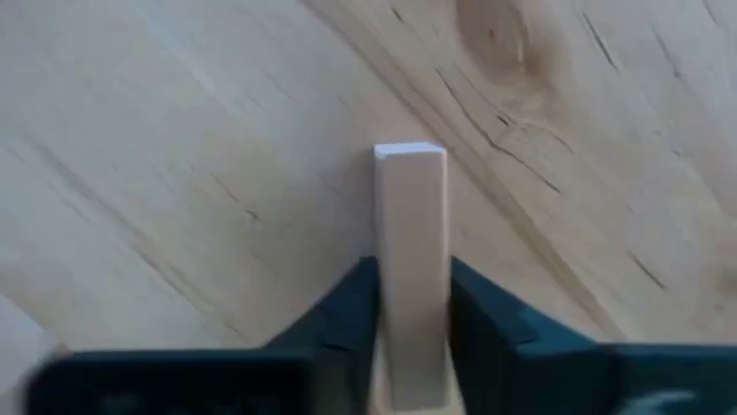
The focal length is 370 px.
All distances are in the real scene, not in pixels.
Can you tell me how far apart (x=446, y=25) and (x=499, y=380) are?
8.1 cm

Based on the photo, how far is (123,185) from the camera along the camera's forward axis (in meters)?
0.101

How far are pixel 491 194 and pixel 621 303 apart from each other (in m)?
0.053

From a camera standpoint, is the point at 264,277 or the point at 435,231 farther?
the point at 264,277

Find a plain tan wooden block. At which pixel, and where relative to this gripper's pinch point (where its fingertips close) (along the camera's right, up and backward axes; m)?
(410, 231), offset (-0.003, 0.013, 0.027)

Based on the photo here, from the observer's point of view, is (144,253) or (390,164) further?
(144,253)

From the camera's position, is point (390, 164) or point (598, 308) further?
point (598, 308)

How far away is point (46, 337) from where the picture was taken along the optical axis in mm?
110

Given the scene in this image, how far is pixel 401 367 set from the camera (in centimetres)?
8.7

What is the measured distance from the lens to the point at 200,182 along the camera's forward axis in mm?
101

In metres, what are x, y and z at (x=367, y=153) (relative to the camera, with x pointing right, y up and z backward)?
(-0.002, 0.014, -0.100)

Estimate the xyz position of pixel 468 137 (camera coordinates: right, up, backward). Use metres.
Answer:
(0.024, 0.019, -0.100)

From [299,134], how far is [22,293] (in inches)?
3.67

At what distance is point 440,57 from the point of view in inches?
3.75

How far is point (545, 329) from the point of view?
0.213 ft

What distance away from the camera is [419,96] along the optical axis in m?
0.097

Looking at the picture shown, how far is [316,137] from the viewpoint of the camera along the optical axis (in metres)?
0.099
